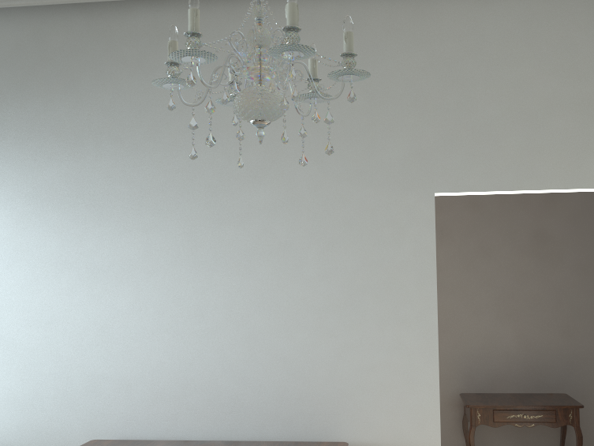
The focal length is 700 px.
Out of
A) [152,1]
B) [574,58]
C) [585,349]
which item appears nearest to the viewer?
[574,58]

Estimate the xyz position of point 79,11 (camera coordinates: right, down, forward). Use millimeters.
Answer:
(-1296, -1259, 4262)

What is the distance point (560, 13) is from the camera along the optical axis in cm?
383

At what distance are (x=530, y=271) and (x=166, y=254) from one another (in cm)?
284

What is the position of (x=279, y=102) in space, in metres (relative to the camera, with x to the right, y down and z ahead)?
(-0.05, -0.34, 2.00)

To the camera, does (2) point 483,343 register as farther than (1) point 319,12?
Yes

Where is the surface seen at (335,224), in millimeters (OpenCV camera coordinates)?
(217, 9, 3920)

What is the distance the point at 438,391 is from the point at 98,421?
6.35 ft

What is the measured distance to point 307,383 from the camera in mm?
3867

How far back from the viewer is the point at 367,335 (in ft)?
12.6

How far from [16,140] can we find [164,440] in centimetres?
197

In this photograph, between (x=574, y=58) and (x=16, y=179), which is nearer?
(x=574, y=58)

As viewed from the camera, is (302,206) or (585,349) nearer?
(302,206)

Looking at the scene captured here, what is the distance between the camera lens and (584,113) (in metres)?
3.77

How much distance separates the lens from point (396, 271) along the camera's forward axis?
3.85 metres

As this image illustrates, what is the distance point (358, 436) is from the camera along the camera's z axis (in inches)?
150

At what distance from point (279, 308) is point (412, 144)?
118cm

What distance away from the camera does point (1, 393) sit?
413 cm

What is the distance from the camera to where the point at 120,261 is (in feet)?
13.4

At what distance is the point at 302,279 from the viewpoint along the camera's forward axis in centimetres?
392

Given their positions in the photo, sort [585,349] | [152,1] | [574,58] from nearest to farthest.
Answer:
[574,58] → [152,1] → [585,349]

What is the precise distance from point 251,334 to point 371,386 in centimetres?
73

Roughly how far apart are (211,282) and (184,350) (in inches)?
16.2
